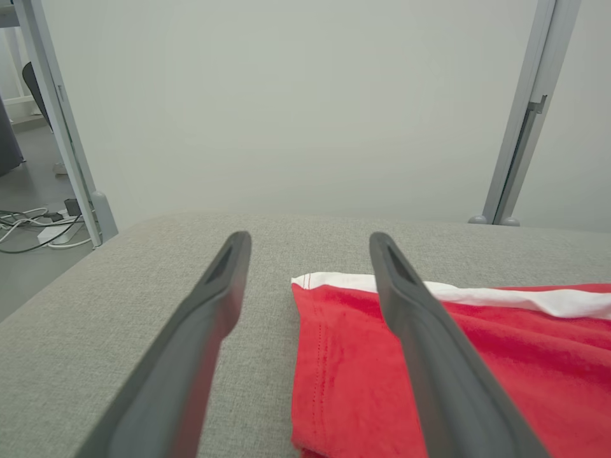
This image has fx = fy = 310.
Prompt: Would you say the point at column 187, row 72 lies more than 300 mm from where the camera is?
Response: Yes.

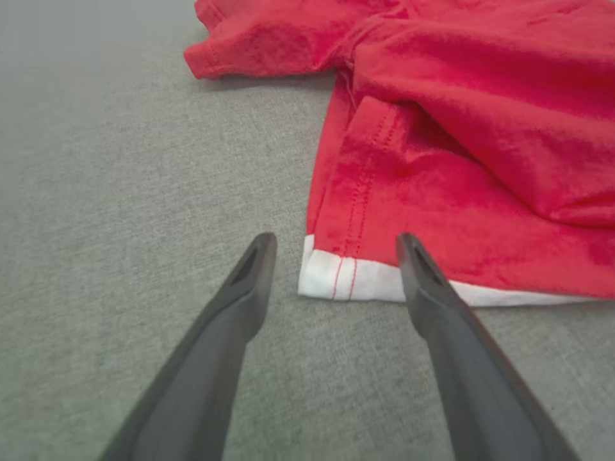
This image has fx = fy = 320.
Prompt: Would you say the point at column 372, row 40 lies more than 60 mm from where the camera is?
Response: Yes.

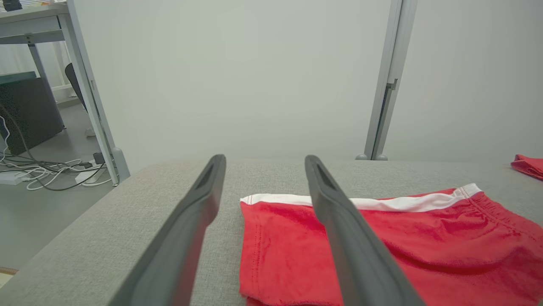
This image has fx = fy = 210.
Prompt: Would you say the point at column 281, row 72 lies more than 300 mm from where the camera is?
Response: Yes.

